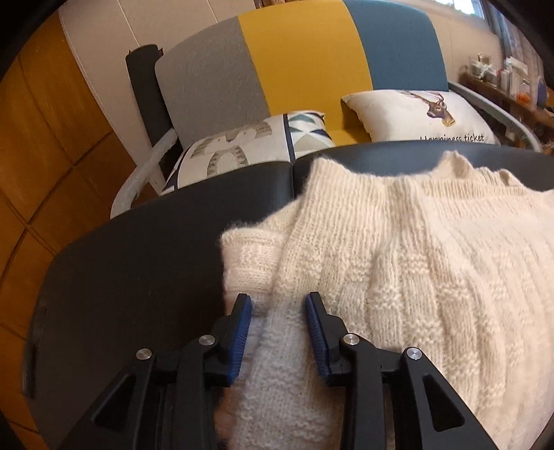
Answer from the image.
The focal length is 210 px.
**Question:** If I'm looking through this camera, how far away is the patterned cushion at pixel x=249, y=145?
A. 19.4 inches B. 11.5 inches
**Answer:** A

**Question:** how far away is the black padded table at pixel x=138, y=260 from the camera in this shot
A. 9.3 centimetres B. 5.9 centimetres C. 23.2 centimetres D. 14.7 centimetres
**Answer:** C

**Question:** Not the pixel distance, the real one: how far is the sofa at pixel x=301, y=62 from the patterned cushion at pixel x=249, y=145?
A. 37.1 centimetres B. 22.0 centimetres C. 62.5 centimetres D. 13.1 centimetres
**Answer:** A

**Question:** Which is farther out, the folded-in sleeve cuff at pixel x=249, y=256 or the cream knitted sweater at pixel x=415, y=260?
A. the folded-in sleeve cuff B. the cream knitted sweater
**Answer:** A

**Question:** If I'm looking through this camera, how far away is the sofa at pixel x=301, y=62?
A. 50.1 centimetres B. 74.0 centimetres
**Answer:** A

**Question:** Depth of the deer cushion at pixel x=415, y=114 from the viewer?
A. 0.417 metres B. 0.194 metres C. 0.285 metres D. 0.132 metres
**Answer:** A

